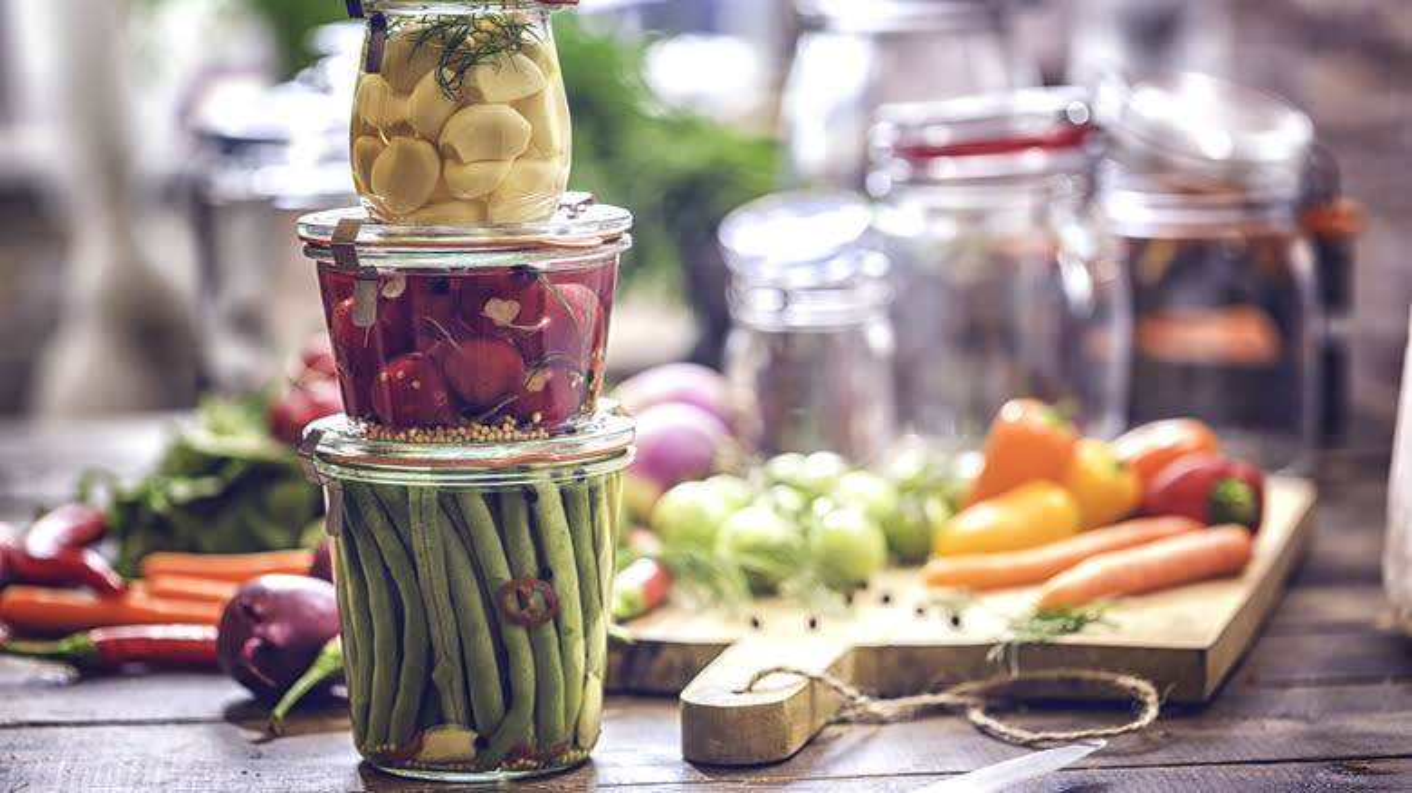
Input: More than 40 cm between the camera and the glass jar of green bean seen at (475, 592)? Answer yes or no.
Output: Yes
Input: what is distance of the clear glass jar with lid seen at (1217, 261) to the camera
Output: The clear glass jar with lid seen at (1217, 261) sits about 1242 mm away.
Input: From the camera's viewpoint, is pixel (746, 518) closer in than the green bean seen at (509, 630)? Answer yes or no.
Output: No
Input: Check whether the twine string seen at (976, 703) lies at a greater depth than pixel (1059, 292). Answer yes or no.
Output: No
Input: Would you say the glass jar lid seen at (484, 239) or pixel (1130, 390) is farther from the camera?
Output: I'd go with pixel (1130, 390).
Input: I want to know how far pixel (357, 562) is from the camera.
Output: 839 mm.
